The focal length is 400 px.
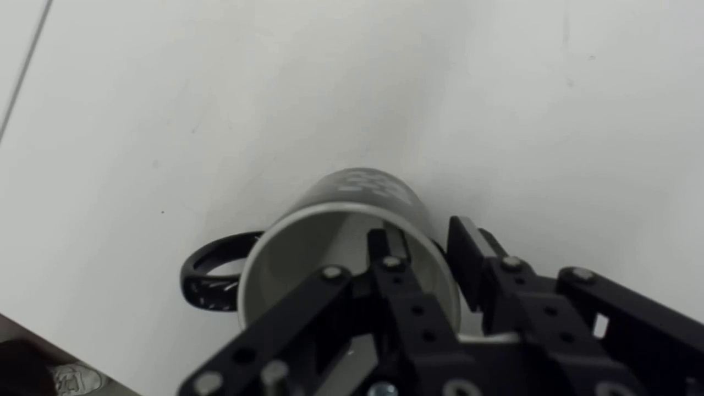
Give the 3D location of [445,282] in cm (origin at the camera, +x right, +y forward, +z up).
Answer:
(3.4, 15.1, -3.1)

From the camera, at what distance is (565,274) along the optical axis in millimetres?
123

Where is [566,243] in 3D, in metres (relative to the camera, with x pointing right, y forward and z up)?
(0.124, 0.236, -0.026)

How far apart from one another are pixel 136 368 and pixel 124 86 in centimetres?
18.4

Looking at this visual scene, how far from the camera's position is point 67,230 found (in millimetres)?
258

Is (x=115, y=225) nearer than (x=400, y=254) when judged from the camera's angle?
No

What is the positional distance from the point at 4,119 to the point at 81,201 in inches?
2.62

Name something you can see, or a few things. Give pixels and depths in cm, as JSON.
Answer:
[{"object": "mug", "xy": [297, 259], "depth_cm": 21.7}]

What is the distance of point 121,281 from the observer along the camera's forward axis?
26.3 cm

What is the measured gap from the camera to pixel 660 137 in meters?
0.220

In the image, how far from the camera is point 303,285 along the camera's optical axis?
116 mm

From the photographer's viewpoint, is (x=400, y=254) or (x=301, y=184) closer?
(x=400, y=254)

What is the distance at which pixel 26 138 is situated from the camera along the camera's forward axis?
0.249 metres

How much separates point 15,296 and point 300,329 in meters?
0.277

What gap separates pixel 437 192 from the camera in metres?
0.236

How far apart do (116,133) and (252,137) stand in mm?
84

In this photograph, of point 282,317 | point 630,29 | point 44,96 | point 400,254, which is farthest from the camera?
point 44,96

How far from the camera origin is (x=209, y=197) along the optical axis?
24.7cm
